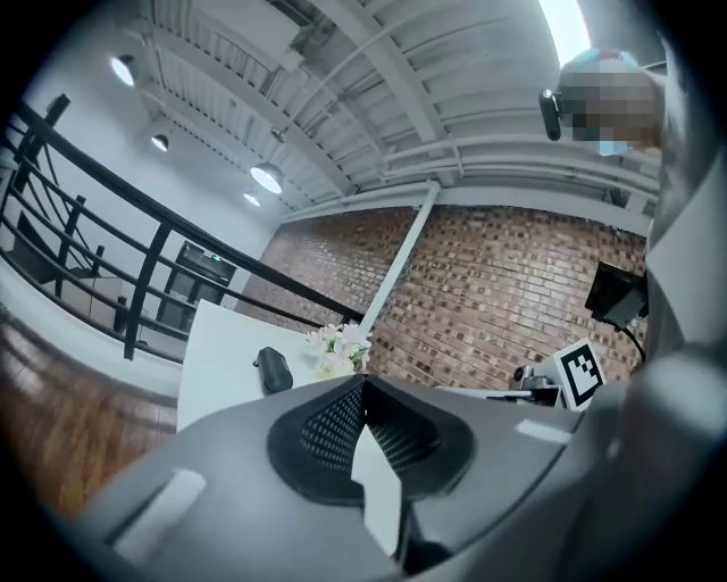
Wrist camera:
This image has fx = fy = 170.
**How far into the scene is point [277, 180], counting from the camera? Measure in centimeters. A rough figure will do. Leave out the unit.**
182

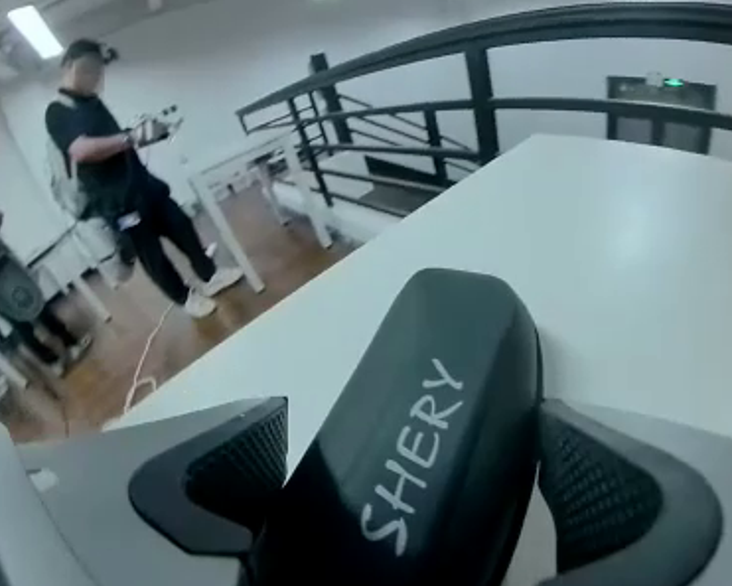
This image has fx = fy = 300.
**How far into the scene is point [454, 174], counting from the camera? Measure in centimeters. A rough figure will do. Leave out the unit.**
481

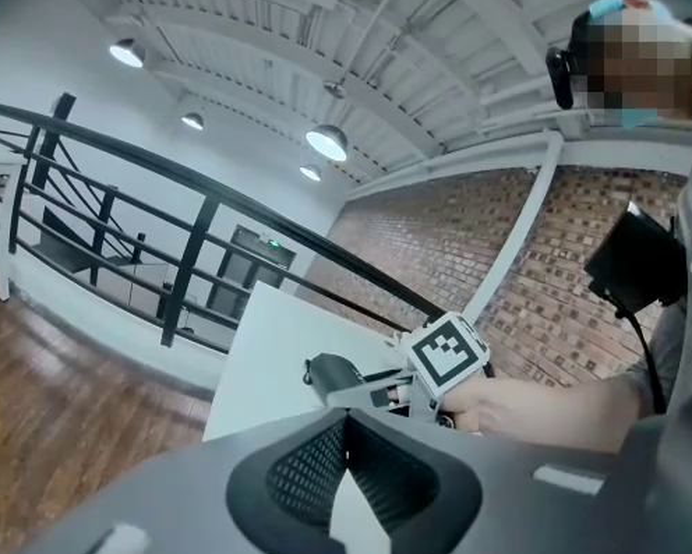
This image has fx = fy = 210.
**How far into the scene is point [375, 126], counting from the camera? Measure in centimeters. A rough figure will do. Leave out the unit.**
302

